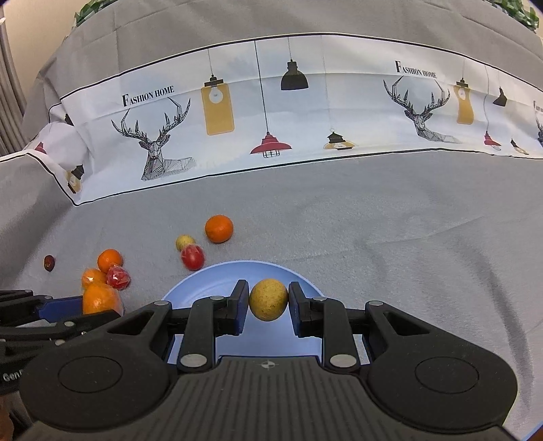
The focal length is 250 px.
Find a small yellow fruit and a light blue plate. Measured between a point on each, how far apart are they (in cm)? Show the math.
Small yellow fruit: pixel (268, 299), depth ≈ 12.9 cm
Light blue plate: pixel (261, 339), depth ≈ 24.3 cm
Offset across the image ≈ 7.7 cm
Depth offset = 24.3 - 12.9 = 11.4 cm
Distance = √(offset across the image² + depth offset²) = √(7.7² + 11.4²) = 13.8 cm
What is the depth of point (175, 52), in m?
0.43
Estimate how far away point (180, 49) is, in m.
0.42
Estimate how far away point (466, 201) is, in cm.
33.7
